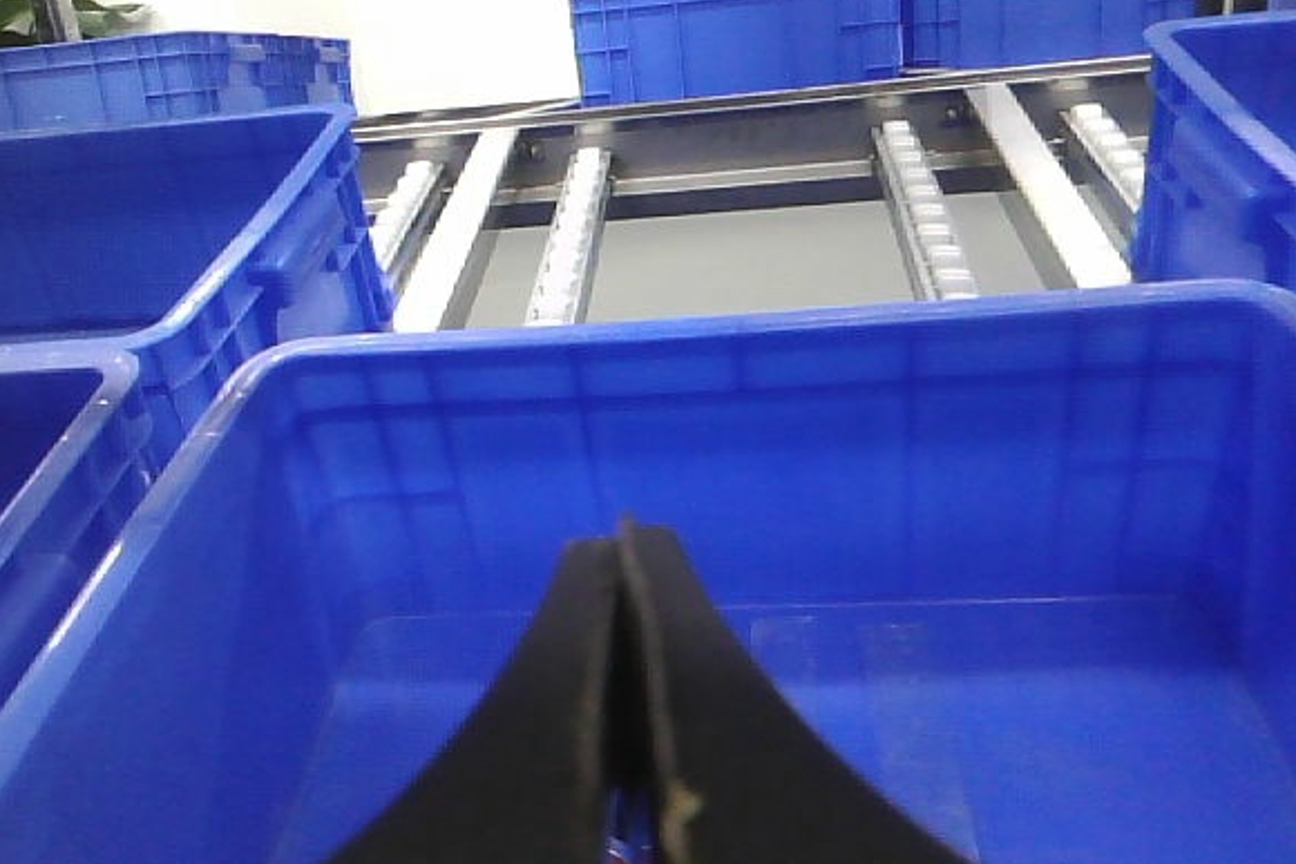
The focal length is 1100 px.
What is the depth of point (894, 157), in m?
1.015
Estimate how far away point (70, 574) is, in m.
0.421
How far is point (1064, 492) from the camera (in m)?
0.484
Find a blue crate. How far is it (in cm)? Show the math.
Location: (796, 27)
Edge pixels: (578, 50), (898, 15)
Size in the image = sqrt((898 - 578)^2 + (50 - 15)^2) = 322 px
Physical size ≈ 42.2 cm
Distance from the camera = focal length * physical size / size in the image = 1100 * 42.2 / 322 = 144.2 cm
